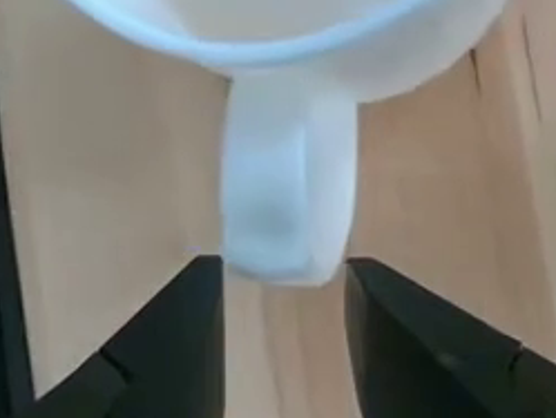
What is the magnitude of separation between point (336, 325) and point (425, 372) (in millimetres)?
108

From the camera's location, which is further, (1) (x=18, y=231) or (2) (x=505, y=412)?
(1) (x=18, y=231)

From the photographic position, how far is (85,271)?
0.20 m

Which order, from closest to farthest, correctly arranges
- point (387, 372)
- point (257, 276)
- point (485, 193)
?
point (387, 372) → point (257, 276) → point (485, 193)

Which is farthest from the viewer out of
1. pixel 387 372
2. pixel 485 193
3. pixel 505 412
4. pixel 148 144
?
pixel 148 144

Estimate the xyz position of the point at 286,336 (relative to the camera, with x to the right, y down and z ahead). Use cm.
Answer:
(0.2, 3.3, 19.1)

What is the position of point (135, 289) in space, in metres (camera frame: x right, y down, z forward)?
(-0.040, 0.022, 0.202)

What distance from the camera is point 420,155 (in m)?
0.18

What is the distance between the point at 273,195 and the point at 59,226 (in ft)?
0.38

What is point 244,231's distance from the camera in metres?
0.11

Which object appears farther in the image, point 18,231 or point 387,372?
point 18,231

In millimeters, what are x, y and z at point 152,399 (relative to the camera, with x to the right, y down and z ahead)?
(-11, 17, 65)

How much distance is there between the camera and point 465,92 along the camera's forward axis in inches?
7.04

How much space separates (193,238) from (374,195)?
5.0cm

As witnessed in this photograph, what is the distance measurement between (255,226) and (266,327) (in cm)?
8.6

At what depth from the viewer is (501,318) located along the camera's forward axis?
0.584 feet

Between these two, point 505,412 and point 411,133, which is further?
point 411,133

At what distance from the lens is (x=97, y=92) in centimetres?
20.3

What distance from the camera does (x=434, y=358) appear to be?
0.256 ft

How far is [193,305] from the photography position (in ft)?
0.29

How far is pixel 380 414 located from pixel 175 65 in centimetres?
12.8

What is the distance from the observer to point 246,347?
19.4 centimetres
